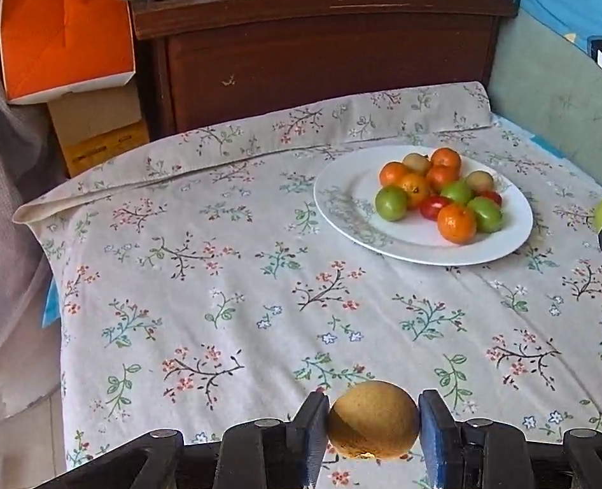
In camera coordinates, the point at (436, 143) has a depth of 562 millimeters.
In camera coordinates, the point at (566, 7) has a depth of 481 millimeters.
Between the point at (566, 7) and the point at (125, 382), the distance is 624 millimeters.
